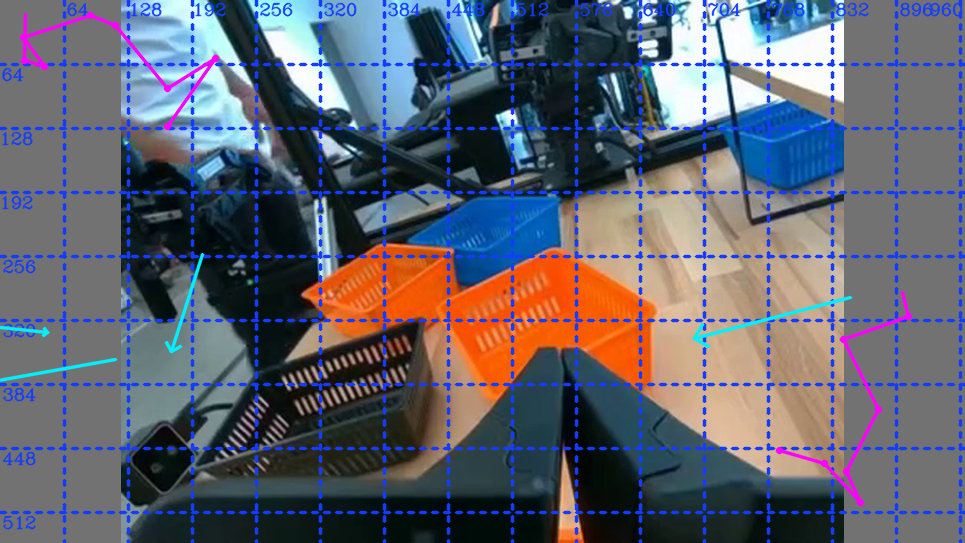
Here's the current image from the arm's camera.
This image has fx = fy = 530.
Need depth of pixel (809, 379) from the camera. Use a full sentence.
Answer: The distance from the camera to pixel (809, 379) is 290 mm.
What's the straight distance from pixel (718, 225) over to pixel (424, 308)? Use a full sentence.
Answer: A string stretched from pixel (718, 225) to pixel (424, 308) would measure 295 mm.
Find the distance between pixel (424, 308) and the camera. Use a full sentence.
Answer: Pixel (424, 308) lies at roughly 515 mm from the camera.
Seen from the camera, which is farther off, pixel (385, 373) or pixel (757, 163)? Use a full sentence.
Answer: Between pixel (757, 163) and pixel (385, 373), the one that lies farther from the camera is pixel (757, 163).
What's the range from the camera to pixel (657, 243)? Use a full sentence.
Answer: From where the picture was taken, pixel (657, 243) is about 509 mm away.
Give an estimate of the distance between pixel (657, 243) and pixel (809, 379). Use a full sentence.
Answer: The distance separating pixel (657, 243) and pixel (809, 379) is roughly 237 mm.
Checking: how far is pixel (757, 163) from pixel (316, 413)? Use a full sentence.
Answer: The segment joining pixel (757, 163) and pixel (316, 413) has a length of 492 mm.
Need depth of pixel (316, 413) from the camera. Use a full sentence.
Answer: The camera sees pixel (316, 413) at a depth of 455 mm.
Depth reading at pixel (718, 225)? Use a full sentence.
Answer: The z-distance from the camera to pixel (718, 225) is 492 mm.
